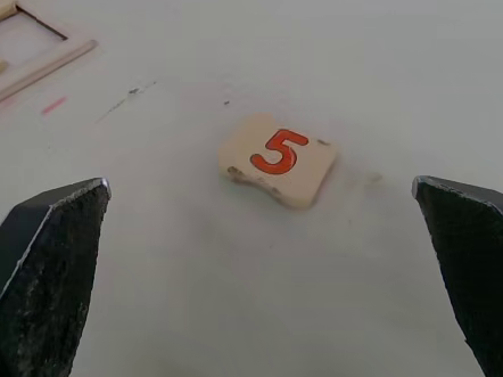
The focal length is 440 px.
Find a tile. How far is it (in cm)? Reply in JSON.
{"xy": [272, 157], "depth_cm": 14.9}
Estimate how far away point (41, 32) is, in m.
0.205
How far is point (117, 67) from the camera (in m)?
0.188
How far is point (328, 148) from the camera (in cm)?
15.1
